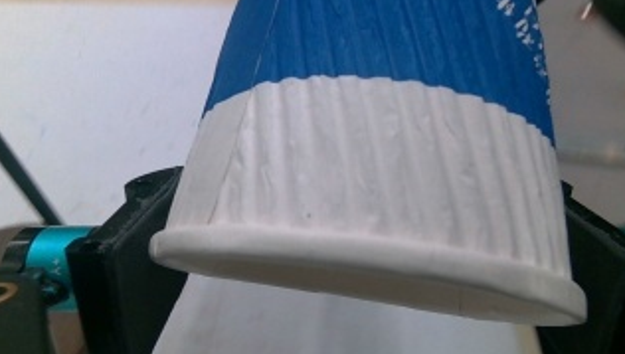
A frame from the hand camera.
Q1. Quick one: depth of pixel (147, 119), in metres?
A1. 0.32 m

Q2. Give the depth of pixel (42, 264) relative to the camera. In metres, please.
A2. 0.08 m

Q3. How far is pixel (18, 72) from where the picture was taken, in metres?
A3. 0.37 m

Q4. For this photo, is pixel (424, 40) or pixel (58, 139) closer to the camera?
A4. pixel (424, 40)

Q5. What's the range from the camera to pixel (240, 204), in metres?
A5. 0.06 m

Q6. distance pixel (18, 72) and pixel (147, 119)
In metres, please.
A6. 0.15 m

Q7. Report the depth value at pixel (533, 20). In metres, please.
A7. 0.07 m

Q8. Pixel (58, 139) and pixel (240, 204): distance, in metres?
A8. 0.30 m

